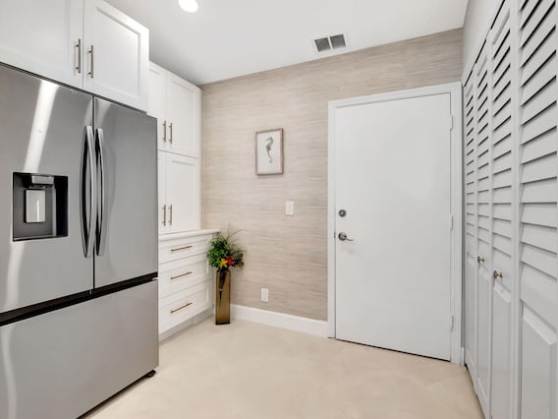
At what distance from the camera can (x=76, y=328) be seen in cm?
162

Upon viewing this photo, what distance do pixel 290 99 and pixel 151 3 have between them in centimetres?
129

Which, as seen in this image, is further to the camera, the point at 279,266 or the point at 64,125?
the point at 279,266

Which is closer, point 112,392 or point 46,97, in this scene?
point 46,97

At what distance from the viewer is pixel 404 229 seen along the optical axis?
2472 millimetres

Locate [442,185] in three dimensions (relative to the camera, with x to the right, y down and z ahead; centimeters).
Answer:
(121, -18, 236)

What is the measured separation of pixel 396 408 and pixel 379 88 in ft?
7.36

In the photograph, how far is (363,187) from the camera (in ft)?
8.52

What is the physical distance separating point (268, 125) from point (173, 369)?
216cm

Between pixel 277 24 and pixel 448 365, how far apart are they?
2764 mm

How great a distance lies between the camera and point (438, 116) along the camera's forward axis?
2367 mm

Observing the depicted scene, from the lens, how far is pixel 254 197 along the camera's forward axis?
10.0ft

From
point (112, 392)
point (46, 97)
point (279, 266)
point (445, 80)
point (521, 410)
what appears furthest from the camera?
point (279, 266)

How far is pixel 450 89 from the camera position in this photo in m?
2.33

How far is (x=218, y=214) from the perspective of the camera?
3221mm

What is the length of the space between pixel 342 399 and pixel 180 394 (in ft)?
3.21

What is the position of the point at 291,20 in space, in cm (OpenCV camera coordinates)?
(9, -135, 227)

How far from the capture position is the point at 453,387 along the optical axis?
202cm

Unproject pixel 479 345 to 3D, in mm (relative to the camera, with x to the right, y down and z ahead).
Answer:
(1105, 749, 1754)

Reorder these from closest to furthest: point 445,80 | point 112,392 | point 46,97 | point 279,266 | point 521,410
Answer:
1. point 521,410
2. point 46,97
3. point 112,392
4. point 445,80
5. point 279,266

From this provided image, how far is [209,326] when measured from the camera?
9.81ft

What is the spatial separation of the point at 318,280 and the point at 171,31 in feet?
7.67

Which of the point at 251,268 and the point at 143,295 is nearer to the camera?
the point at 143,295
